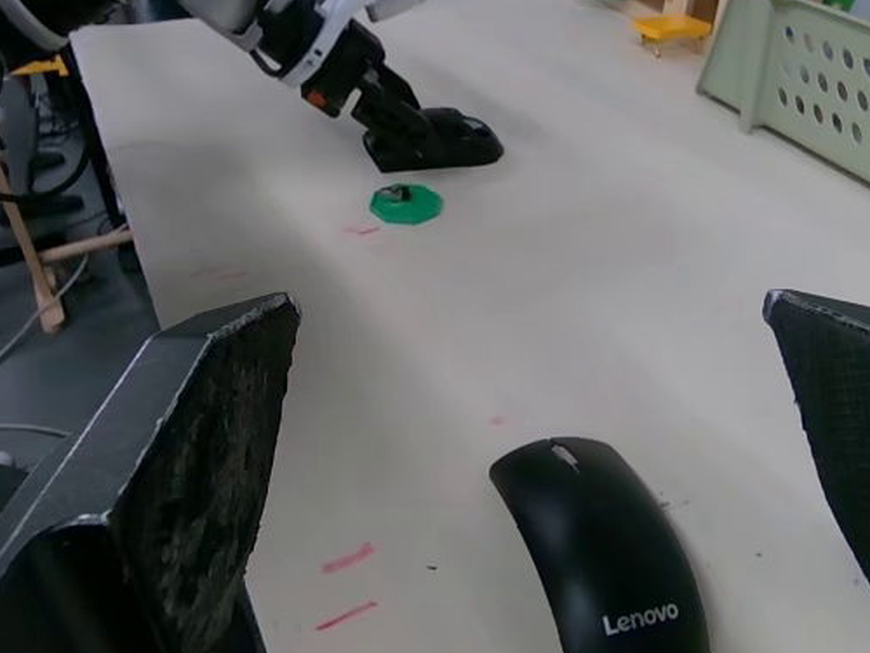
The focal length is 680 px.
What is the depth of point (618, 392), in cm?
32.3
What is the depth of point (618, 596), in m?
0.221
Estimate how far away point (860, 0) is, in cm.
73.1
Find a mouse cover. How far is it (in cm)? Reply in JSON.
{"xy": [606, 578], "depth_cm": 22.5}
